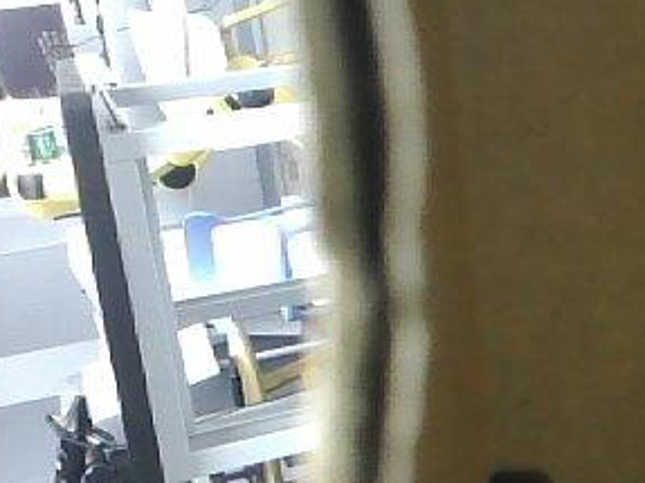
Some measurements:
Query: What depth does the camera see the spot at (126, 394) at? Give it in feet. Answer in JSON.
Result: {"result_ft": 7.2}
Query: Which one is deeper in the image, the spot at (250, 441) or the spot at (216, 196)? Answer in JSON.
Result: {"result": "spot at (216, 196)"}
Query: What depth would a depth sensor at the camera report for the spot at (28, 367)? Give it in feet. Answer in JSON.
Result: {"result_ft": 16.0}
